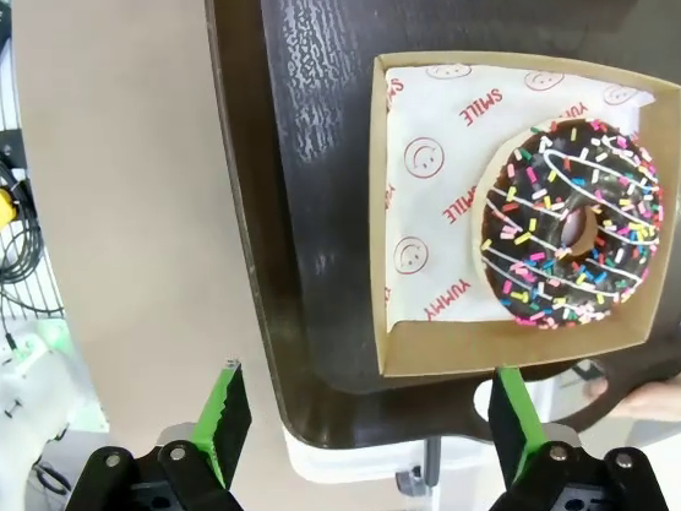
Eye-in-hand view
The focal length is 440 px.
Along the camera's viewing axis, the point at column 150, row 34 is 14.4 in out.
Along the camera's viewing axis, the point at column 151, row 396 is 20.0 in out.
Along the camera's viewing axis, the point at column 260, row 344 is 19.0 in out.
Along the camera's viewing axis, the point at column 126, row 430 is 20.9 in out.
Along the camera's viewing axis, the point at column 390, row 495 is 22.6 in out.
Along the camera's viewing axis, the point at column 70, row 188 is 16.4 in out.
